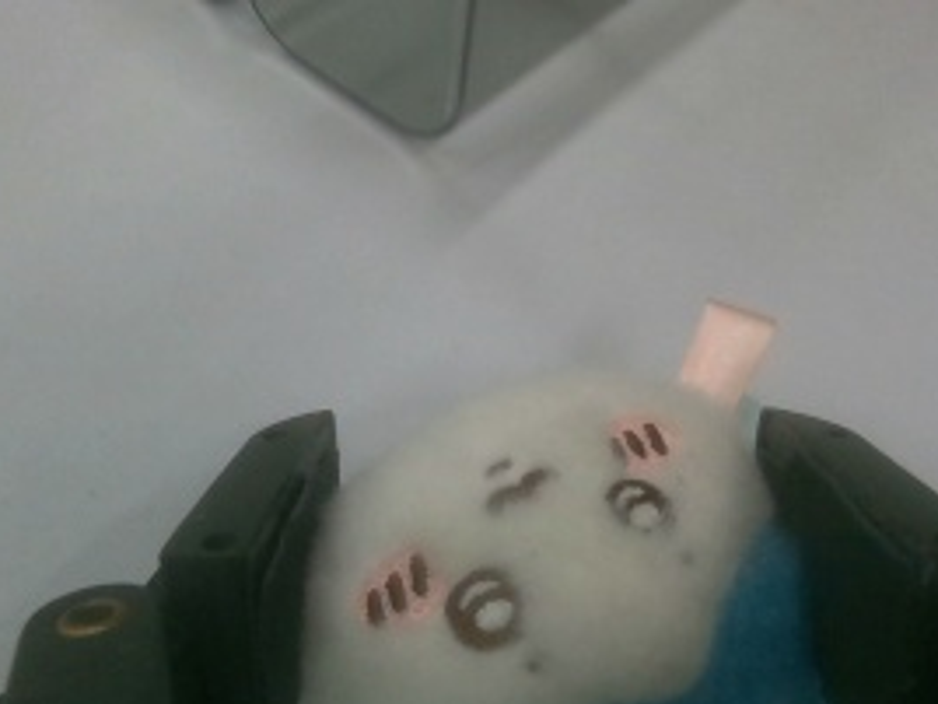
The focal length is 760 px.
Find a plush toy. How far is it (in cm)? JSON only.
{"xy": [558, 667], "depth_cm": 7.2}
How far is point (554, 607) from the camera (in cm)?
7.4
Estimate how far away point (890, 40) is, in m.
0.202
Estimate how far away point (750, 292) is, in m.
0.154
